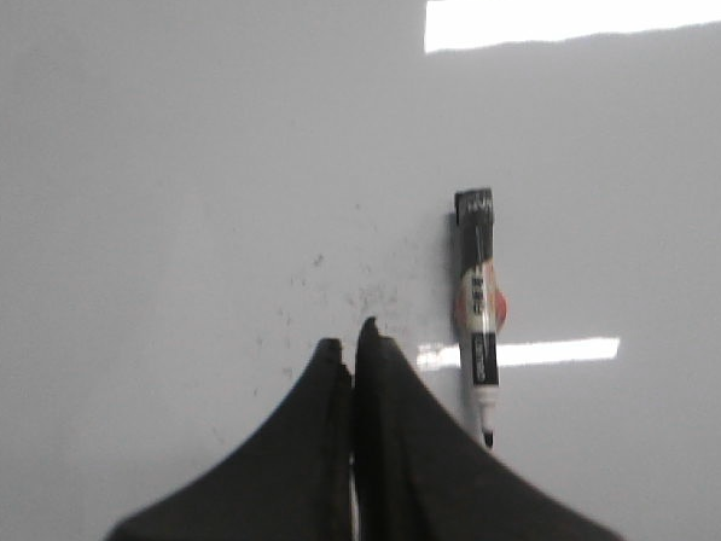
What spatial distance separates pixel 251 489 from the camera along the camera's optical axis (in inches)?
2.62

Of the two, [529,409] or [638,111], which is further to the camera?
[638,111]

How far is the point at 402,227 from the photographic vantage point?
1.197 ft

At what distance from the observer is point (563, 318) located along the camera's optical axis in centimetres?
35.1

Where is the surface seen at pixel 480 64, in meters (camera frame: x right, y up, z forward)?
(0.078, 0.135, 0.384)

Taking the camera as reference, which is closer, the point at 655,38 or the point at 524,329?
the point at 524,329

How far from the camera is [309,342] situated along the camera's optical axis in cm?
35.2

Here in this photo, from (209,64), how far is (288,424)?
0.35 m

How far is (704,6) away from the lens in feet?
1.27

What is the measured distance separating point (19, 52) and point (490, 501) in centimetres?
44.1

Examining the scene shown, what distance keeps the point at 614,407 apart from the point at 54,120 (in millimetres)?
386

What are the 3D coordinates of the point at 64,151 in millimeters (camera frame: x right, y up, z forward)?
(-189, 76, 379)

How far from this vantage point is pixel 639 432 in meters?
0.34

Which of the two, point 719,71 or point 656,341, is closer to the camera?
point 656,341

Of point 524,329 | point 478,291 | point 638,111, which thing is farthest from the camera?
point 638,111

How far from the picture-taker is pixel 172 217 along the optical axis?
14.53 inches

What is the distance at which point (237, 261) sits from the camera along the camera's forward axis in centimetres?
36.3

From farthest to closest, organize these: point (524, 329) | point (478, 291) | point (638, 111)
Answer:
point (638, 111) > point (524, 329) > point (478, 291)

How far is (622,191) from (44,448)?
0.37 metres

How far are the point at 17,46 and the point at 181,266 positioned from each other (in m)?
0.19

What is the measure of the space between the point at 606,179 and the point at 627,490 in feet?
0.59

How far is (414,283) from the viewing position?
1.175ft

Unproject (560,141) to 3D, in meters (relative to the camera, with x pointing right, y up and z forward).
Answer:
(0.127, 0.081, 0.373)
